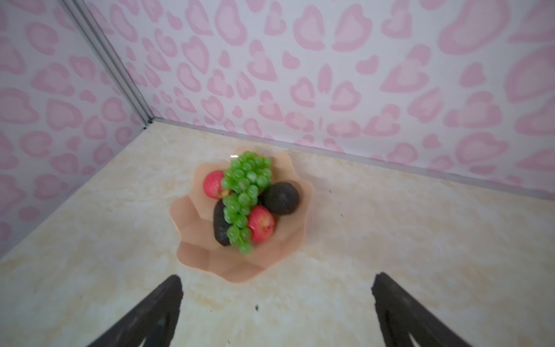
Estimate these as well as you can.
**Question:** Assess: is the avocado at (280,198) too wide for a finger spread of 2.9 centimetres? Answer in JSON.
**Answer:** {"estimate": true}

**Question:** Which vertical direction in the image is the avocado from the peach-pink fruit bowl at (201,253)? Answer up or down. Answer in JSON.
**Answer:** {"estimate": "up"}

